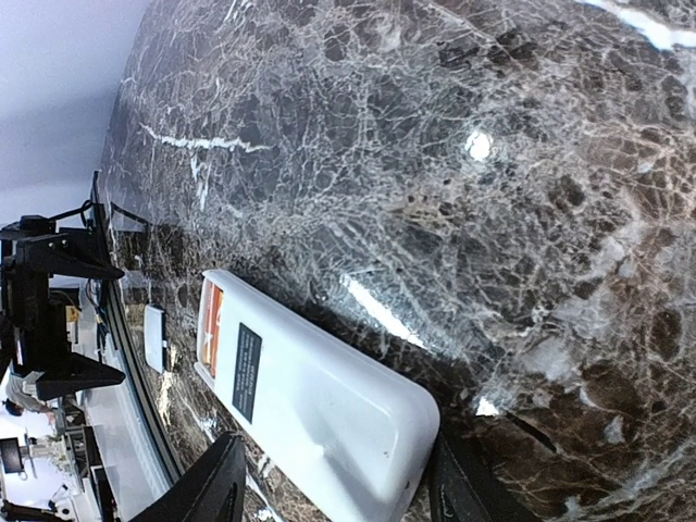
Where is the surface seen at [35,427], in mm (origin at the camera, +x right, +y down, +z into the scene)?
(-2405, 1319, 2080)

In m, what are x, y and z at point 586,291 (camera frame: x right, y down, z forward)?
(0.056, 0.007, 0.071)

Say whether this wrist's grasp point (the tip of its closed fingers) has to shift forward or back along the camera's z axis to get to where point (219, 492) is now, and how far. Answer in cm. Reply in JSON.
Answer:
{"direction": "back", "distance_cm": 2.0}

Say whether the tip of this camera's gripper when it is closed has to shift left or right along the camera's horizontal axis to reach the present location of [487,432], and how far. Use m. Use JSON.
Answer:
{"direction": "right", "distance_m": 0.039}

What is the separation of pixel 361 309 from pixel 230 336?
6.0 cm

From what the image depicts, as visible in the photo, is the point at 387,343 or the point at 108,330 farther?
the point at 108,330

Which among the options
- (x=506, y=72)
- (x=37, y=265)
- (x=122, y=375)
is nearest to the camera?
(x=506, y=72)

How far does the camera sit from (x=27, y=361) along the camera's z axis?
234 millimetres

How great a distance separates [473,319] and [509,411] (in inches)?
1.03

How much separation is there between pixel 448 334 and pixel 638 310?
50 millimetres

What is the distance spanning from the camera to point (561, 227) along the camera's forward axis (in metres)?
0.076

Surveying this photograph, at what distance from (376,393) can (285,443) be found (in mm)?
48

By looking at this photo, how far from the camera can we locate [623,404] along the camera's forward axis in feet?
0.205

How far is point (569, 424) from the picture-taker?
0.071 meters

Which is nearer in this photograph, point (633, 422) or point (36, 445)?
point (633, 422)

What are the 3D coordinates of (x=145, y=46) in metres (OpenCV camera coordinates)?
(-0.258, -0.289, 0.396)

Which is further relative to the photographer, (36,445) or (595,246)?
(36,445)

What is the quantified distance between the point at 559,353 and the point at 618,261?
1.00 inches

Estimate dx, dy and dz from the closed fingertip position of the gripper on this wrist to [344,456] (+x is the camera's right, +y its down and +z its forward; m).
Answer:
(0.001, 0.003, 0.002)

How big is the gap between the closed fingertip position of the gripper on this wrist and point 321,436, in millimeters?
10

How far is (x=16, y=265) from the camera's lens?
0.206m

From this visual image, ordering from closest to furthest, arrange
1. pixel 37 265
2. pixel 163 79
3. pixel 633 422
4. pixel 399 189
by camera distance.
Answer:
pixel 633 422, pixel 399 189, pixel 37 265, pixel 163 79

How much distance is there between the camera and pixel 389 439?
84mm

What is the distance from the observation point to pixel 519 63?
81mm

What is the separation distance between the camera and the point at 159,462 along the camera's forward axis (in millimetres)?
285

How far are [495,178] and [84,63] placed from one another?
2.230 feet

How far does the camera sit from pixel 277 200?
0.154 meters
